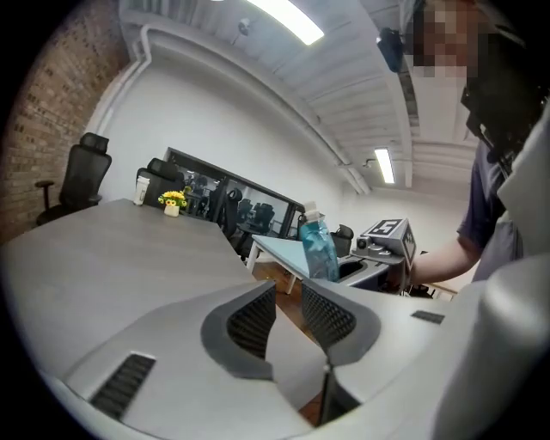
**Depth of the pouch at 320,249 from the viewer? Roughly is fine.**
14 centimetres.

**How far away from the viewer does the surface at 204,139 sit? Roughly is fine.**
143 centimetres.

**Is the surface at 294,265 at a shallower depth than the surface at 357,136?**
Yes.

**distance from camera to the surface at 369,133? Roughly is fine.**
191 centimetres.

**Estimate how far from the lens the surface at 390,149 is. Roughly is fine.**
204 centimetres.

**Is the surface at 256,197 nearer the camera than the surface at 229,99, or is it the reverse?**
The surface at 229,99.

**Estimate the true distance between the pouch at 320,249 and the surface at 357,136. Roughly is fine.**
288 centimetres.

